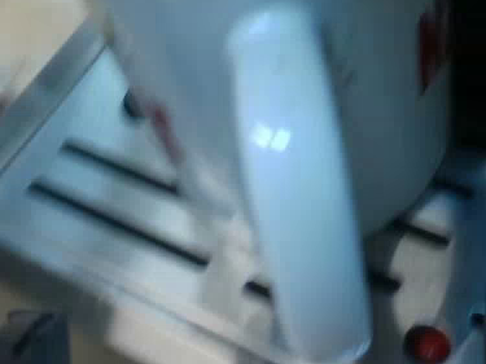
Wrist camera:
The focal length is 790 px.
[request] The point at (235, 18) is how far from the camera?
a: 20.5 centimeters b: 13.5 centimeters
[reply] b
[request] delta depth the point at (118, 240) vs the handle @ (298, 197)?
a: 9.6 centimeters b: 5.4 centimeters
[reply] a
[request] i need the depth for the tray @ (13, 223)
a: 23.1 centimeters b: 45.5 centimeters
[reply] a
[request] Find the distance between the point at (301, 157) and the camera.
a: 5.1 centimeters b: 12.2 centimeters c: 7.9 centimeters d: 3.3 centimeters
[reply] b
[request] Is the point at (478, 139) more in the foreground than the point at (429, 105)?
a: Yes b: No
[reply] b
